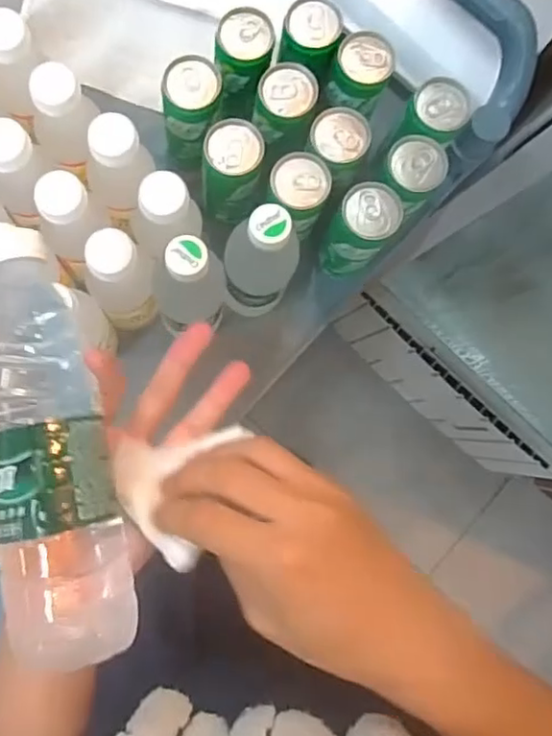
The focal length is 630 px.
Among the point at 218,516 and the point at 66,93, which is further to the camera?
the point at 66,93

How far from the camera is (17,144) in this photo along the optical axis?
1.581 feet

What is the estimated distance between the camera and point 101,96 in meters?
0.696

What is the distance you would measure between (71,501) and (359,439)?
129.9 cm

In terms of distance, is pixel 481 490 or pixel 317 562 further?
pixel 481 490

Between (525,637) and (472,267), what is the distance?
990 mm

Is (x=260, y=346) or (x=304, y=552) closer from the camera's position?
(x=304, y=552)

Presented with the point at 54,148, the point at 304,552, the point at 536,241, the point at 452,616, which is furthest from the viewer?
the point at 536,241

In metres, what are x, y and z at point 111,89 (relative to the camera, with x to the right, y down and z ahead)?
(-0.192, -0.325, 0.695)

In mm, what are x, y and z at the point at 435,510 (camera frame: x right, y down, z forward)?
(380, 341, 1621)

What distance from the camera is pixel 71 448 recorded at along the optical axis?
31.2 cm

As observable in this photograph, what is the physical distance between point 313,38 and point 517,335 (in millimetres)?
735

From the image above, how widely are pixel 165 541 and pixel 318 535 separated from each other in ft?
0.283

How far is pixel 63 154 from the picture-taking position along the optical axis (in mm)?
563

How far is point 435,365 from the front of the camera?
1.302 metres

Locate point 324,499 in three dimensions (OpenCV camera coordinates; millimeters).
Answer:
(22, 62, 315)

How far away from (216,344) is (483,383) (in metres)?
0.723

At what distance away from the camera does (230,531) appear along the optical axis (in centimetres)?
30.8

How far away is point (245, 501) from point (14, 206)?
1.351 ft

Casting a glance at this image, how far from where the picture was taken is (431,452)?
1595 mm

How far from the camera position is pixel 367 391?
1.551 m

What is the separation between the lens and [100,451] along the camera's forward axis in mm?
327

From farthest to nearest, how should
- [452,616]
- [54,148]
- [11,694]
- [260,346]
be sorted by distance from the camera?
[260,346] > [54,148] > [11,694] > [452,616]
